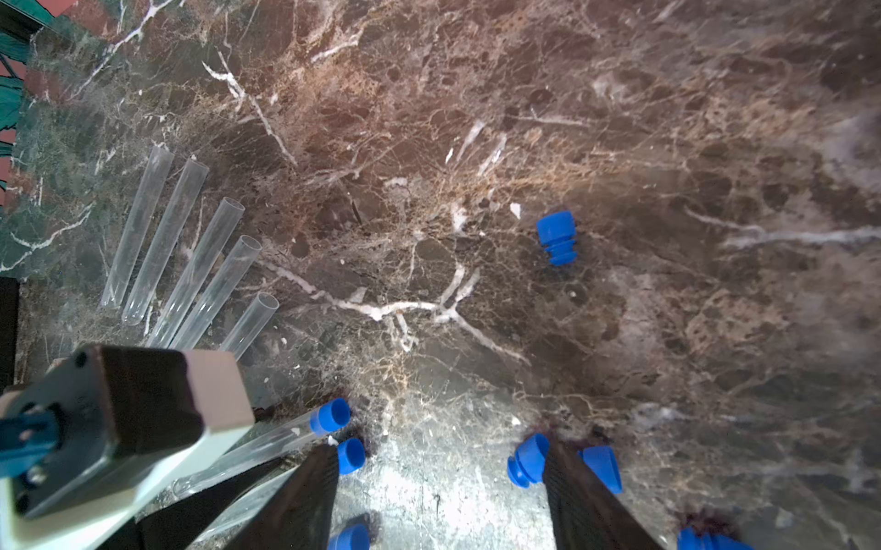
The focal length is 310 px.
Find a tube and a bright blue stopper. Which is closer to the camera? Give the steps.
Tube: at (194, 174), depth ≈ 26.7 cm
Bright blue stopper: at (598, 457), depth ≈ 12.1 cm
Compare the depths: 12.1 < 26.7
Closer to the camera: bright blue stopper
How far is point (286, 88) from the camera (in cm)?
23.4
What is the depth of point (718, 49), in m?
0.130
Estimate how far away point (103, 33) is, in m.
0.369
